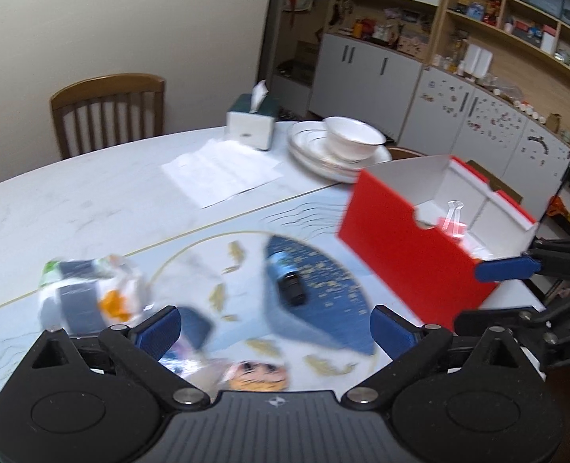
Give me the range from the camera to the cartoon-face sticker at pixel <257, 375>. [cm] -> 21.2 centimeters.
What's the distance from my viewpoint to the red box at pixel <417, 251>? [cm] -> 30.1 centimeters.
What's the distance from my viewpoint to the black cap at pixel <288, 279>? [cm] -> 30.6 centimeters.
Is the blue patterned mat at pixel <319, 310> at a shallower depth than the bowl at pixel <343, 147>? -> Yes.
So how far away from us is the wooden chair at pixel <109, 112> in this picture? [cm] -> 93.5 centimeters.
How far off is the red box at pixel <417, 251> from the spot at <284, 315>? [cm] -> 15.9 centimeters.
